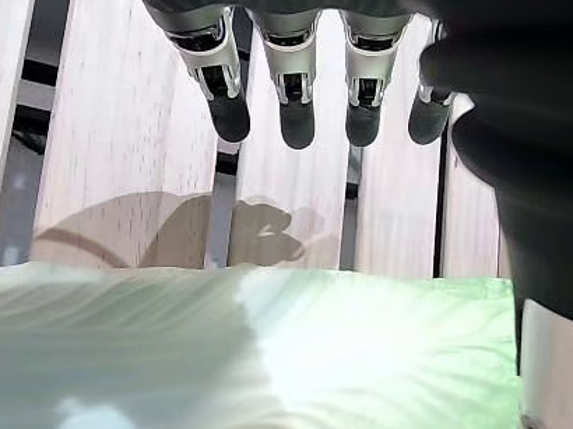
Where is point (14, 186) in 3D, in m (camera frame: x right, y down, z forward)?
(-0.089, -0.009, 0.156)

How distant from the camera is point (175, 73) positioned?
0.18 metres

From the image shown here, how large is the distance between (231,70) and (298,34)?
0.079 feet

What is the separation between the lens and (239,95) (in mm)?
152

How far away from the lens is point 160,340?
15.2 centimetres

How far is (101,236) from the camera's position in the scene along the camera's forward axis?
16.8 cm

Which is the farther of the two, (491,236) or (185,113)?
(491,236)

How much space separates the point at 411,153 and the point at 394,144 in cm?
1.4

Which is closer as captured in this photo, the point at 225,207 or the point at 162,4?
the point at 162,4

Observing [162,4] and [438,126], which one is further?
[438,126]

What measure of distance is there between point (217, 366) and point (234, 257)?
5.3cm

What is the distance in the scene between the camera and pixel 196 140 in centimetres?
18.8

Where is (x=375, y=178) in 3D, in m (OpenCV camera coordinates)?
(0.048, -0.019, 0.234)

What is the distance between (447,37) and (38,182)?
147 mm

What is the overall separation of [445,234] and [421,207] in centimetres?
2.7

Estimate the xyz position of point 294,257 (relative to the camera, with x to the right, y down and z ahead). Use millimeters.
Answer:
(4, 21, 207)

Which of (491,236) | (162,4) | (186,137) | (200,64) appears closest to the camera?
(162,4)

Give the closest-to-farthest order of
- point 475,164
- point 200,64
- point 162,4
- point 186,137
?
point 475,164
point 162,4
point 200,64
point 186,137

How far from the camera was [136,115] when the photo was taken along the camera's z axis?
17.7 cm

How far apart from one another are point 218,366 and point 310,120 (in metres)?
0.10

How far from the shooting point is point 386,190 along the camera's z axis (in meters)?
0.24

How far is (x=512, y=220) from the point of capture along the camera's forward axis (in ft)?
0.20

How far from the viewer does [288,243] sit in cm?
20.6
